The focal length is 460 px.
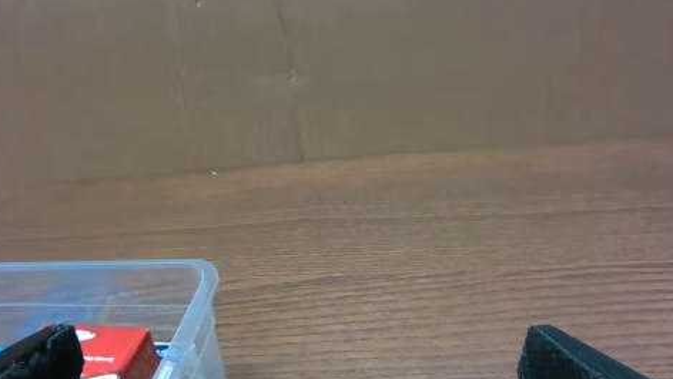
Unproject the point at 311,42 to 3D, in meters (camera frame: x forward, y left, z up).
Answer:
(0.564, 0.031, 0.181)

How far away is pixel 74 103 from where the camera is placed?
0.613 meters

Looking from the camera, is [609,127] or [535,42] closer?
[535,42]

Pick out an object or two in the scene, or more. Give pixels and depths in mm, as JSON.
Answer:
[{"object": "red box", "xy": [110, 355], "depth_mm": 240}]

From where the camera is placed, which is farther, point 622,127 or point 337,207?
point 622,127

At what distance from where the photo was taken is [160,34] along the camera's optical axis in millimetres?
566

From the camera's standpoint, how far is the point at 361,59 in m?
0.572

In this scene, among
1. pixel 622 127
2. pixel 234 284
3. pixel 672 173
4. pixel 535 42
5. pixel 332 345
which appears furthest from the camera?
pixel 622 127

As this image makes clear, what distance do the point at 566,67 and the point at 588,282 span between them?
0.299 meters

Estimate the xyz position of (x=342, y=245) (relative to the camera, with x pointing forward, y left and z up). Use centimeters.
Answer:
(45.4, -0.5, -5.5)

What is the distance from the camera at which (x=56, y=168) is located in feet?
2.180

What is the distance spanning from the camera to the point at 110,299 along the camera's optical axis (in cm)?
30.3

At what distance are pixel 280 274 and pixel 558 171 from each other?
1.099 feet

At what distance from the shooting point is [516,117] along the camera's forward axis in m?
0.597

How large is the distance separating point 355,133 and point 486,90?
169 millimetres

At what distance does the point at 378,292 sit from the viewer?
38.7 cm

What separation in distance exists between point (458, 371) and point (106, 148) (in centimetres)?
56.0

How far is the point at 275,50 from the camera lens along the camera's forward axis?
0.570m
